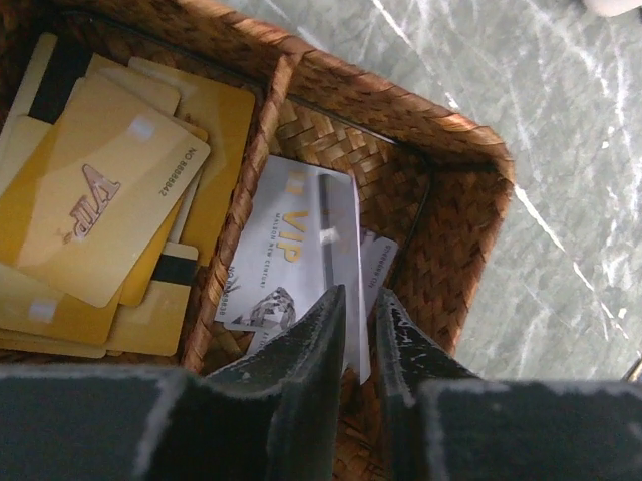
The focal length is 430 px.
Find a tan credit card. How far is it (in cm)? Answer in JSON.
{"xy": [68, 227], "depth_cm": 18.0}
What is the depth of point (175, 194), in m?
0.192
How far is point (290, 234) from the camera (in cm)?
21.8
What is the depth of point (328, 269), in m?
0.228
